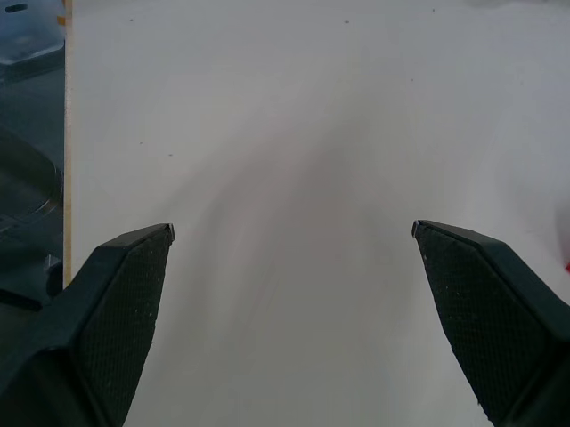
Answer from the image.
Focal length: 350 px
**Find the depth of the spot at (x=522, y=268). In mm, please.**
Estimated at 67 millimeters.

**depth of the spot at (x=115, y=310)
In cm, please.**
Approximately 6.5 centimeters.

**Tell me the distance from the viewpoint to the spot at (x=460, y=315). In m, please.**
About 0.078 meters.

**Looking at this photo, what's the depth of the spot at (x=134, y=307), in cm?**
7.3 centimeters from the camera.

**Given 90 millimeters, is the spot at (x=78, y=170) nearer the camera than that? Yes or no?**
No.

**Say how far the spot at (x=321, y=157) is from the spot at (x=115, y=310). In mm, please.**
Around 167 millimeters, point to point.

